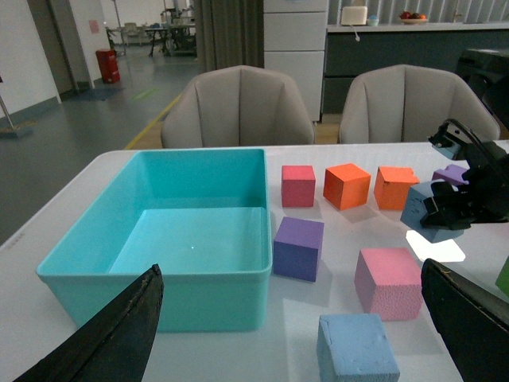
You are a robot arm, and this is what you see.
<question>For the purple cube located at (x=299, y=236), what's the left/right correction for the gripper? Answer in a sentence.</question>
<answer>Relative to the jaws, the side-to-side position of the purple cube located at (x=299, y=236) is 5.1 cm to the right.</answer>
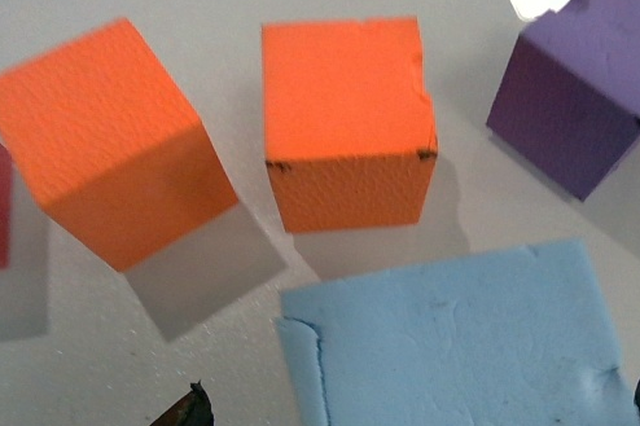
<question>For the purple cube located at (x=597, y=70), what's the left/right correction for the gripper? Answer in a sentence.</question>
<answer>Relative to the jaws, the side-to-side position of the purple cube located at (x=597, y=70) is 7.7 cm to the right.</answer>
